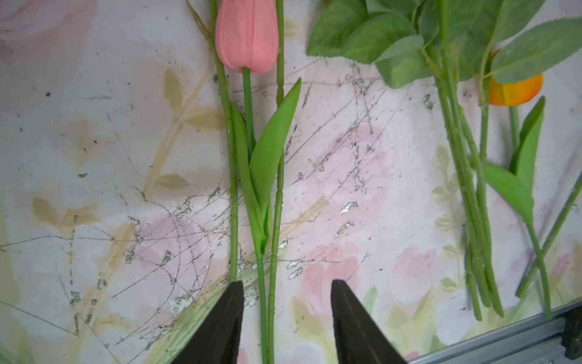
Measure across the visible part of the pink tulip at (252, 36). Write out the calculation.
Physical size ≈ 3.4 cm
Endpoints: (215, 36), (278, 36)
Size in pixels = 278 - 215 = 63 px
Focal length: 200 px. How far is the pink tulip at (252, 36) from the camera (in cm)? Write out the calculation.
Distance = focal length · physical size / size in pixels = 200 · 3.4 / 63 = 10.8 cm
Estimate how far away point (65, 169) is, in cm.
13.5
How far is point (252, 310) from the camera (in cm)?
18.4
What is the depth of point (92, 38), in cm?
12.5
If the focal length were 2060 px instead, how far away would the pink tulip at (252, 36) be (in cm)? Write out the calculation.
Distance = focal length · physical size / size in pixels = 2060 · 3.4 / 63 = 111.2 cm
